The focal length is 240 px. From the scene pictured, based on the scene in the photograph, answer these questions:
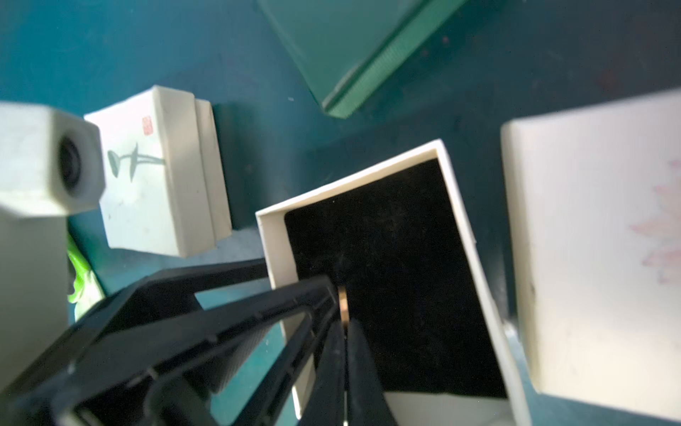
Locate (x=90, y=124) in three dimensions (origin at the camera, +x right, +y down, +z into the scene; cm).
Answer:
(-9.5, -2.9, 9.1)

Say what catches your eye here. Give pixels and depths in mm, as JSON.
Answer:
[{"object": "white box", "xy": [349, 185], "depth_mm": 107}]

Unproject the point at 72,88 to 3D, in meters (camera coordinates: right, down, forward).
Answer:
(-0.260, -0.106, 0.231)

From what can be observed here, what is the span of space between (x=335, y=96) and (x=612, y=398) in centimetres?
12.6

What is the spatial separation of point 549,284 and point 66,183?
164 millimetres

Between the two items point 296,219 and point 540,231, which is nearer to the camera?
point 540,231

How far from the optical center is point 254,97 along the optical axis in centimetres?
14.1

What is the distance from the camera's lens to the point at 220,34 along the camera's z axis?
0.473 ft

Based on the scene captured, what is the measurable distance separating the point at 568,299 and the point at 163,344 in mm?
128

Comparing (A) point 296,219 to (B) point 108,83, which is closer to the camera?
(A) point 296,219

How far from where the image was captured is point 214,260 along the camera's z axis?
18.1 centimetres

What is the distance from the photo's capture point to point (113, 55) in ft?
0.636

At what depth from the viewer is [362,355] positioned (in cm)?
7.5

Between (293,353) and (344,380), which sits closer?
(344,380)

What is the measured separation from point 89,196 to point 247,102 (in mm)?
87

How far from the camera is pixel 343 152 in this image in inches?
4.85

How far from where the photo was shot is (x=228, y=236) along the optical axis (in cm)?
17.0

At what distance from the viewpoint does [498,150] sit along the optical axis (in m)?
0.095
